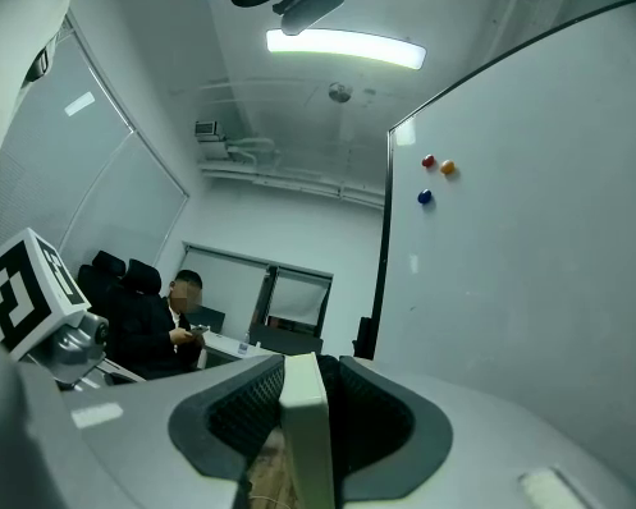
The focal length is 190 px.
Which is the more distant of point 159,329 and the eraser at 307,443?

point 159,329

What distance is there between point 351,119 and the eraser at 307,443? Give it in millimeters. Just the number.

2499

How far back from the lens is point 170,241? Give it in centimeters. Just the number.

218.4

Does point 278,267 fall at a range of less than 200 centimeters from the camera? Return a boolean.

false

